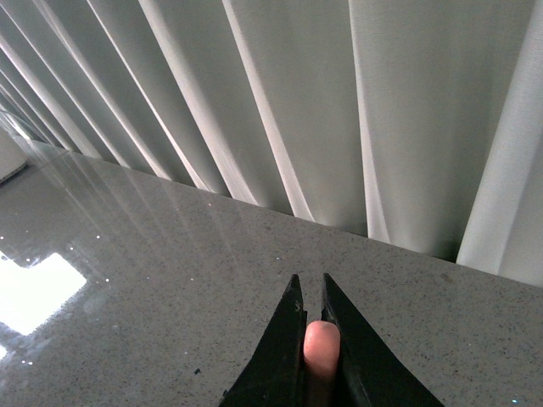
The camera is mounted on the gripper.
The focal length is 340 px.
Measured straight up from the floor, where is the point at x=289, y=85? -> 24.1 cm.
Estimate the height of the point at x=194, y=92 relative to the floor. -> 23.7 cm.
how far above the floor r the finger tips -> 30.6 cm.
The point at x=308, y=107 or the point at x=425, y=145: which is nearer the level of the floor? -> The point at x=425, y=145.
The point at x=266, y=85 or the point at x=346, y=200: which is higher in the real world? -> The point at x=266, y=85.
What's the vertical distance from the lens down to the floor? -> 38.7 cm.
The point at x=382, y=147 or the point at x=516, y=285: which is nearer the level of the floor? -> The point at x=516, y=285.
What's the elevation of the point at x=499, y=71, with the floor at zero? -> 23.7 cm.
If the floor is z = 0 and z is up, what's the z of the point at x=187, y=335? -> 0.0 cm.
